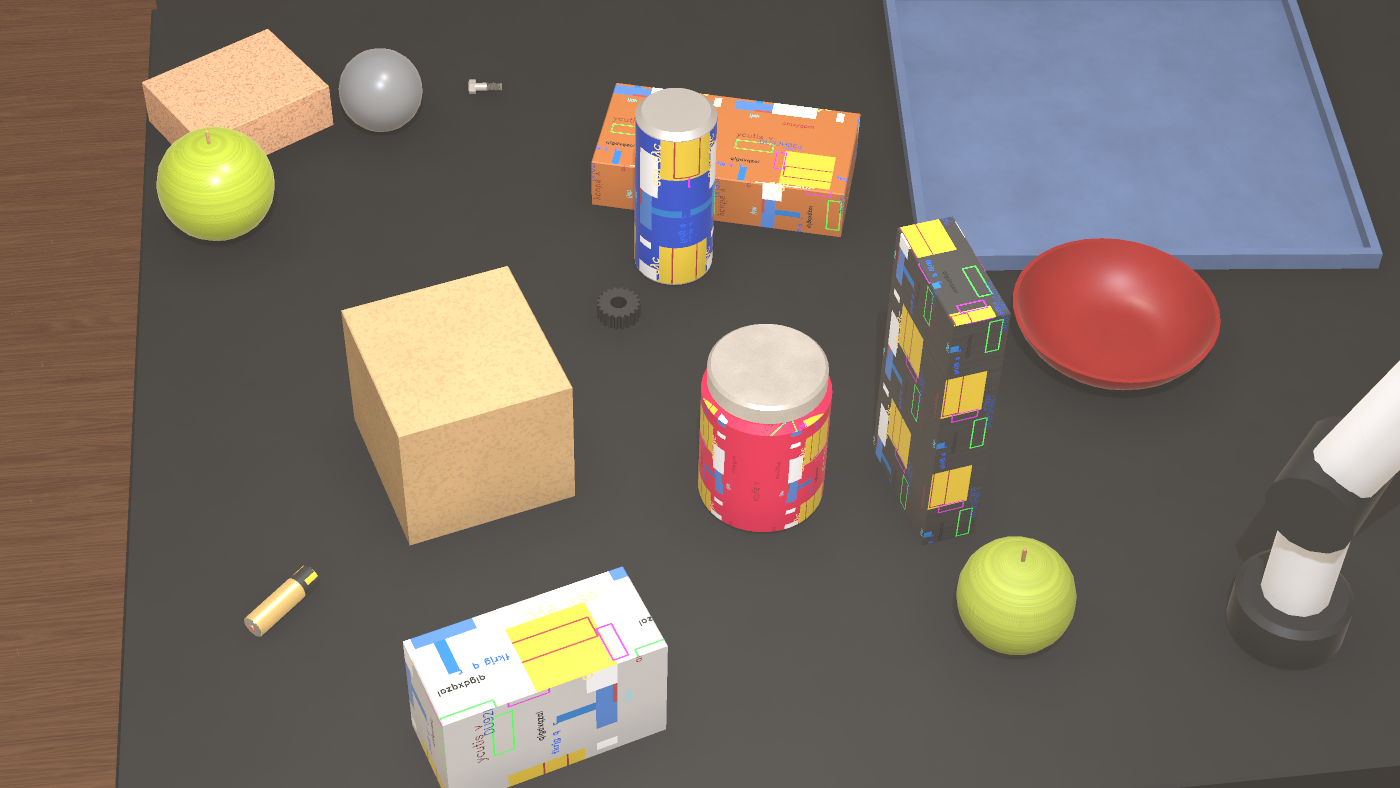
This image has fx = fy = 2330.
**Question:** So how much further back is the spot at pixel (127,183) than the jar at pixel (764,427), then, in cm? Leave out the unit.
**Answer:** 158

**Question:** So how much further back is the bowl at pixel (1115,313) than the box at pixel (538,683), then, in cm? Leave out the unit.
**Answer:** 31

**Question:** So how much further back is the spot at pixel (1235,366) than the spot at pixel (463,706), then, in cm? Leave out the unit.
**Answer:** 30

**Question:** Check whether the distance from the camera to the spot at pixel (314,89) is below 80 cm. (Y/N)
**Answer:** N

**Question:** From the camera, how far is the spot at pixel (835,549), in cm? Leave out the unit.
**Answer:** 142

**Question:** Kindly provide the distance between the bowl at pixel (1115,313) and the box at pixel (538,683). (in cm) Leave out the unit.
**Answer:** 53

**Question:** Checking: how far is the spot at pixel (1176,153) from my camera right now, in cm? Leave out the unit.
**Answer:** 168

